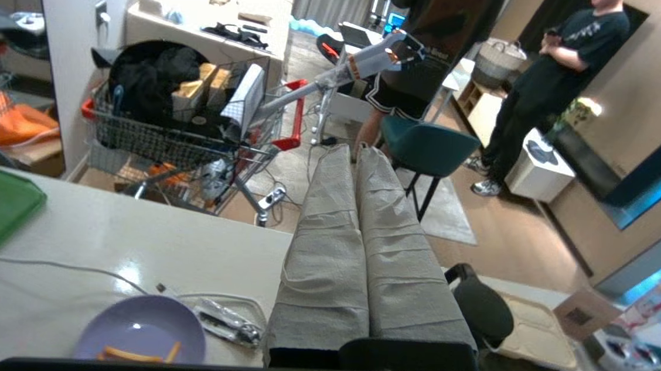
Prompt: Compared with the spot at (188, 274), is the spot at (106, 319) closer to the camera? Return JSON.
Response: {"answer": true}

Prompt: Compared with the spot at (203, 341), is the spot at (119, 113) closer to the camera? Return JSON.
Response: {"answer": false}

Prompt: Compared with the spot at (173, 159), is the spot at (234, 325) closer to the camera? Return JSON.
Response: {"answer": true}

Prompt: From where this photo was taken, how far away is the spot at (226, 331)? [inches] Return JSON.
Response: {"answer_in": 28.0}

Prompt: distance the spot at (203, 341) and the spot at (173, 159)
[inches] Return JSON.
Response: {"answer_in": 30.2}

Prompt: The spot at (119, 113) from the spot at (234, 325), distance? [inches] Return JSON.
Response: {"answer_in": 33.9}

